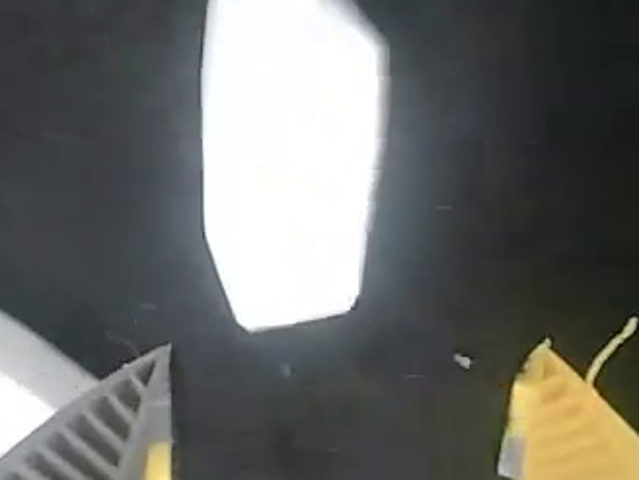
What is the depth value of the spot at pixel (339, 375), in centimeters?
19.0

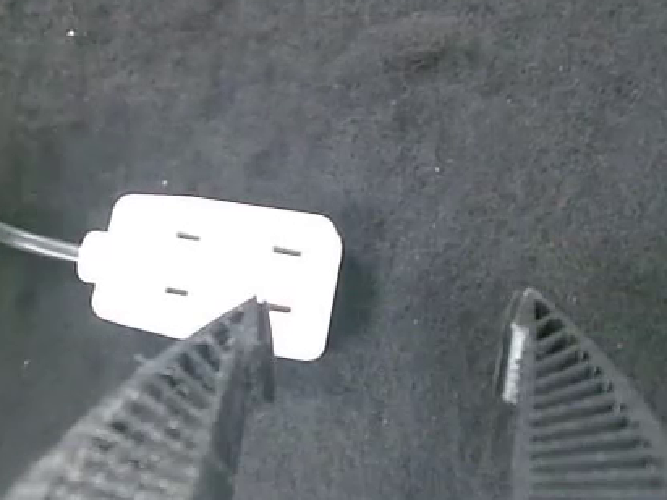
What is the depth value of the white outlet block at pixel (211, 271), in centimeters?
15.1

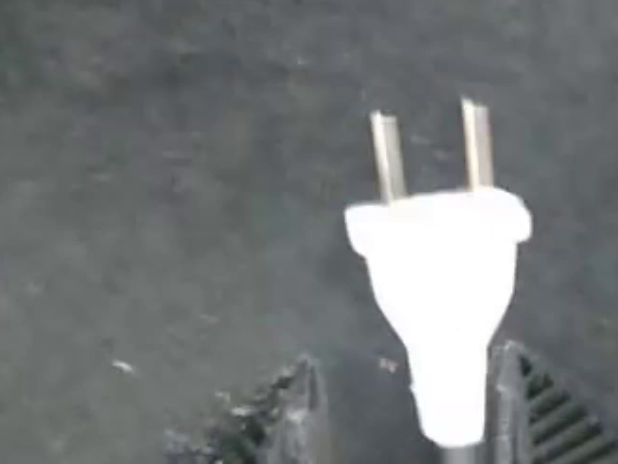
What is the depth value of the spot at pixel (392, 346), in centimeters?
13.5

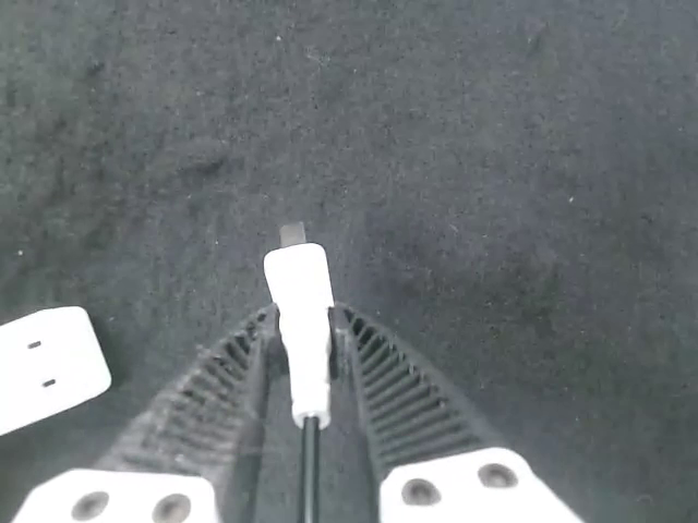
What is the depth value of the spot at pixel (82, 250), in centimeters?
17.0

